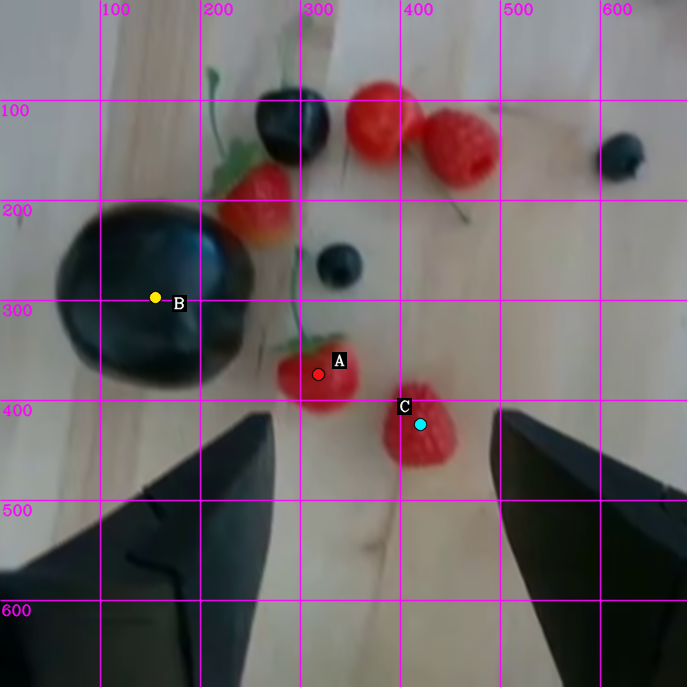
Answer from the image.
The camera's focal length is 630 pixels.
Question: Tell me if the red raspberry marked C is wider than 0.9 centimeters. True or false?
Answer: True.

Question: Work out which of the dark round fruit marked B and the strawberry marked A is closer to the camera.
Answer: dark round fruit

